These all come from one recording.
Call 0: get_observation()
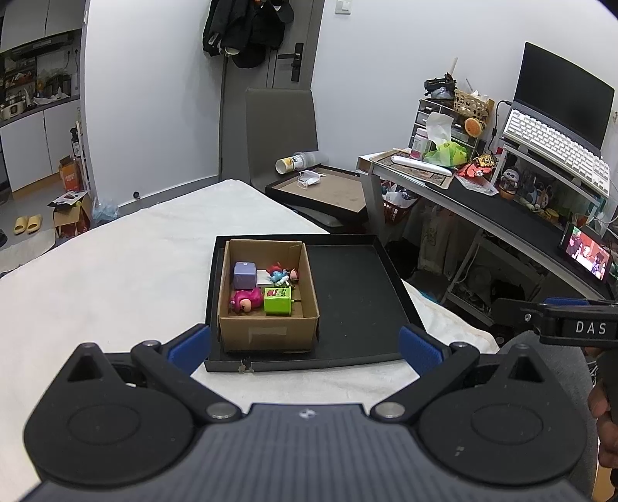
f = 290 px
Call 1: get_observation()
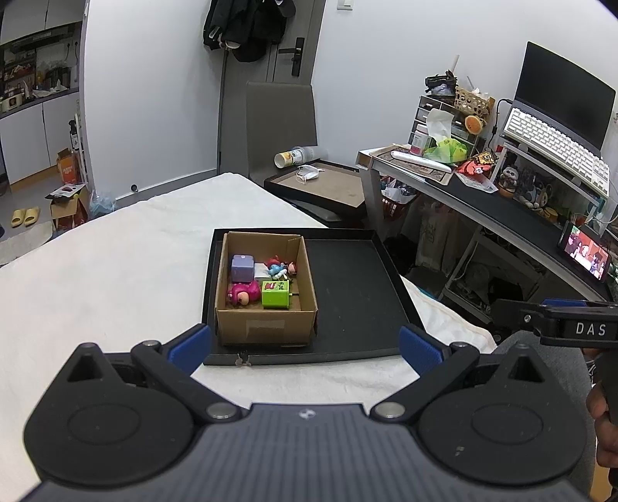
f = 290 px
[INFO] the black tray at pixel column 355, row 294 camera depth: 61.5 cm
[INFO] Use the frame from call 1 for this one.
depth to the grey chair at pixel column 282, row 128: 115.0 cm
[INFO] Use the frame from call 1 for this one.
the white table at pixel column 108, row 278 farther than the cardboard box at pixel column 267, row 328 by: 9.8 cm
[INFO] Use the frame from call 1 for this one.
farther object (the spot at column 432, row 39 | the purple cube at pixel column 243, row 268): The spot at column 432, row 39
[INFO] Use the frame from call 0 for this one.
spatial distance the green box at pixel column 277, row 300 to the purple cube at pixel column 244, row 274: 8.8 cm
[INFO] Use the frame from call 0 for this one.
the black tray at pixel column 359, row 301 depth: 60.9 cm
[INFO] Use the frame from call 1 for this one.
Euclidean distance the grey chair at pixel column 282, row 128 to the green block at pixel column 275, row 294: 89.6 cm
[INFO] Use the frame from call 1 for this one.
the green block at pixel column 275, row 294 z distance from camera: 51.1 cm
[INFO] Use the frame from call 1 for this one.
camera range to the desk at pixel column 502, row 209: 58.1 cm
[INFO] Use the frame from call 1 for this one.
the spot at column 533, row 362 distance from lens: 6.7 cm
